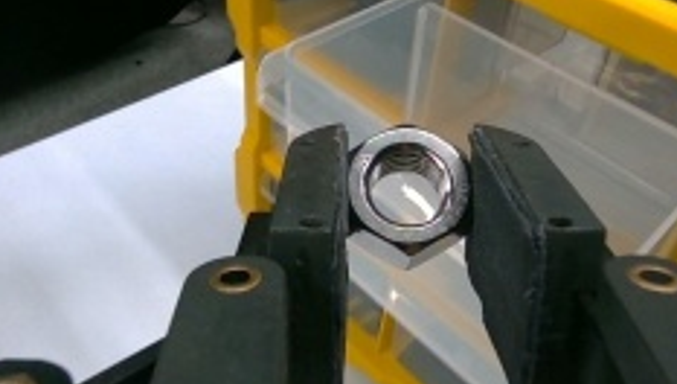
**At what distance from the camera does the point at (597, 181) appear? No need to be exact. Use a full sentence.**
From where the picture was taken, the point at (597, 181) is about 21 cm away.

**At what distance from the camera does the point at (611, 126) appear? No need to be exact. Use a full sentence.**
From where the picture was taken, the point at (611, 126) is about 20 cm away.

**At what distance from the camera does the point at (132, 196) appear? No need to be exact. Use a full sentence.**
From where the picture was taken, the point at (132, 196) is about 55 cm away.

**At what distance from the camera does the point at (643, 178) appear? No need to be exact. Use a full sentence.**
From where the picture was taken, the point at (643, 178) is about 20 cm away.

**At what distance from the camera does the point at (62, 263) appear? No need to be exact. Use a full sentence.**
From where the picture was taken, the point at (62, 263) is about 49 cm away.

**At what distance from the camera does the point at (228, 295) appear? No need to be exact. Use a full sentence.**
From where the picture was taken, the point at (228, 295) is about 7 cm away.

